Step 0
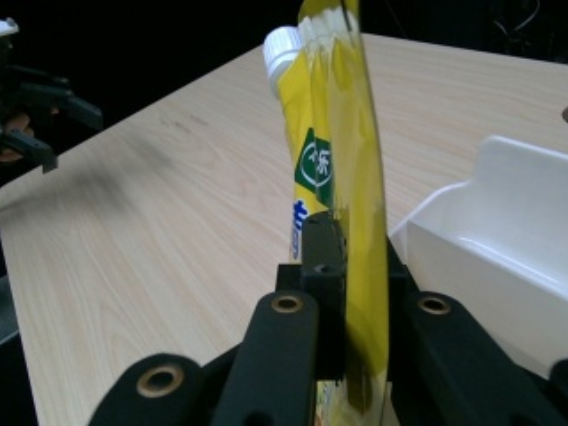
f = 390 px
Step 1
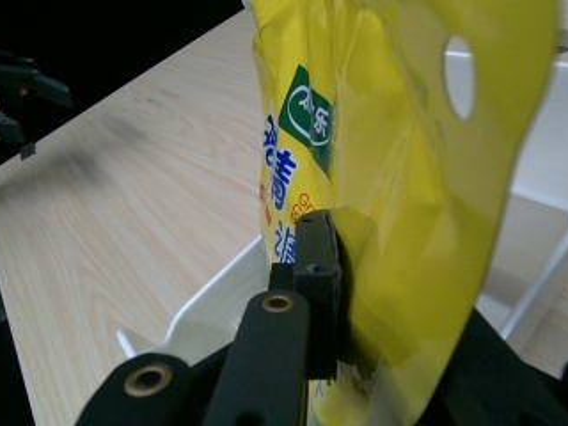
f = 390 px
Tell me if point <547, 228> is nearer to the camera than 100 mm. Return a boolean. False
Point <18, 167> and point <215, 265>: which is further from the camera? Point <18, 167>, I'd say.
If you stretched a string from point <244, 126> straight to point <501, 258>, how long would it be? Best guess: 296 mm.
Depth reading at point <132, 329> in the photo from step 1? About 286 mm from the camera.
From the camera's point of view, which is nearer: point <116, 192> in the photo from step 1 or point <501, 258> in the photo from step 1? point <501, 258> in the photo from step 1
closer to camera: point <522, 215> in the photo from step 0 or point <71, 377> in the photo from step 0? Point <522, 215> in the photo from step 0 sits closer.
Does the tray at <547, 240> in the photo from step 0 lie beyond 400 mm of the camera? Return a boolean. False
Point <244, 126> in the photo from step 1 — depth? Its depth is about 428 mm.
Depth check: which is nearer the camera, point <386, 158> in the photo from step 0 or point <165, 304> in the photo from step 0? Point <165, 304> in the photo from step 0 is in front.
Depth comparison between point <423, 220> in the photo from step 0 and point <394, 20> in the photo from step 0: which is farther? Point <394, 20> in the photo from step 0.
